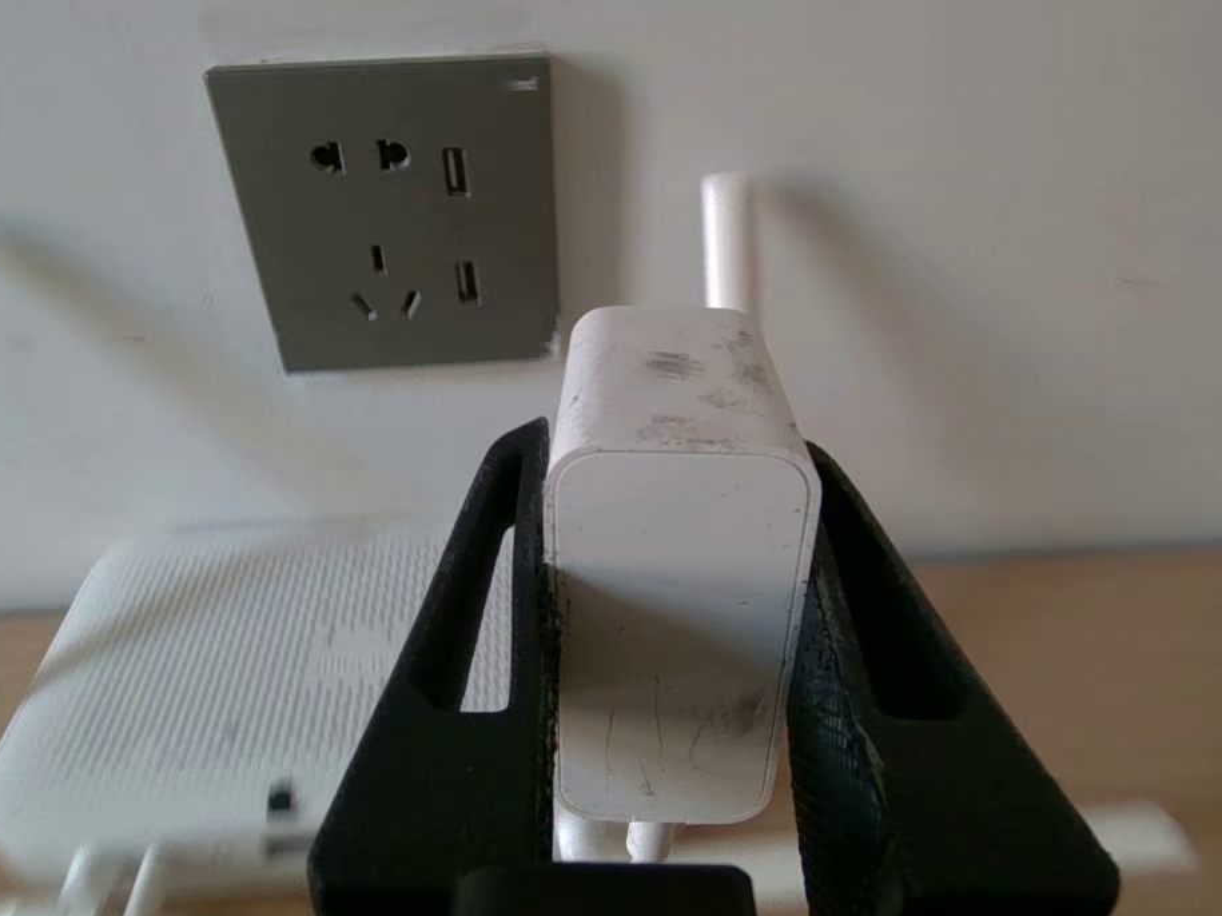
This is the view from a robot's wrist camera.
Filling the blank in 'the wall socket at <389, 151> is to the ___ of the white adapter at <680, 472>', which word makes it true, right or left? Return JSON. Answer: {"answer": "left"}
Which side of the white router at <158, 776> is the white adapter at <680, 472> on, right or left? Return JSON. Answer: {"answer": "right"}
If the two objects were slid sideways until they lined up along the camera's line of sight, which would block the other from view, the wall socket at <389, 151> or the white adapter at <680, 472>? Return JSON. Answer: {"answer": "the white adapter"}
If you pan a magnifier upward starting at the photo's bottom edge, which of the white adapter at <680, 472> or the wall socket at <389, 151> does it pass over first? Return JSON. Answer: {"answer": "the white adapter"}
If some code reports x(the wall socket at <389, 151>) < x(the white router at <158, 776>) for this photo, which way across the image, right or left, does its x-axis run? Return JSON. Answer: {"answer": "left"}
